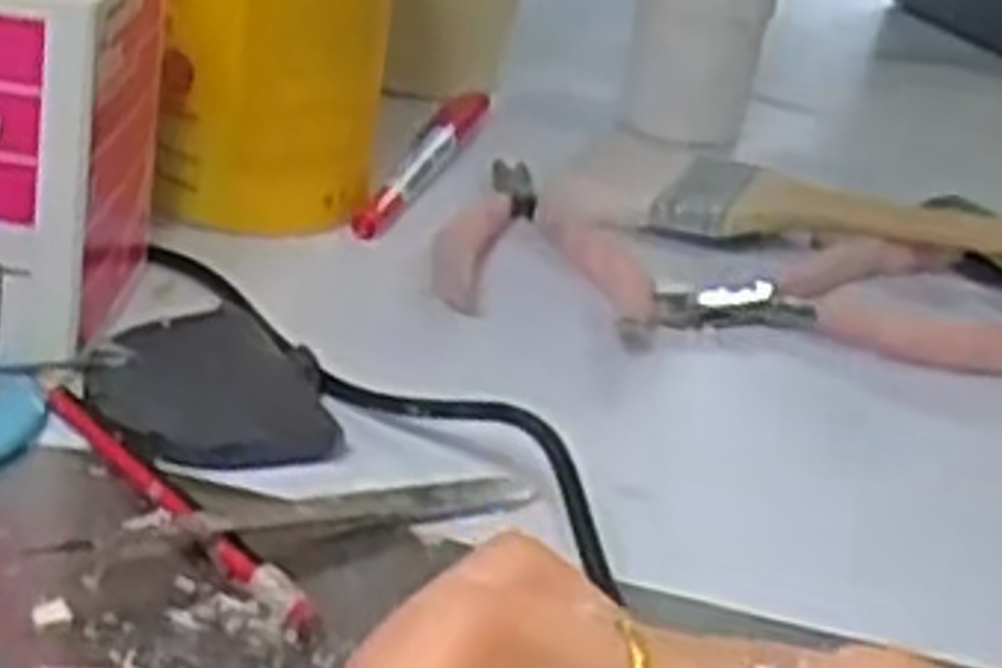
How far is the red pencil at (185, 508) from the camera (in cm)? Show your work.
Opposite edges: (45, 396), (315, 626)
Real span across the line of sight ≈ 8.5 cm
Apparent span = √((315 − 45)² + (626 − 396)²) = 355 px
Focal length ≈ 1690 px
Distance from the camera = focal length × real span / apparent span = 1690 × 8.5 / 355 = 40.5 cm
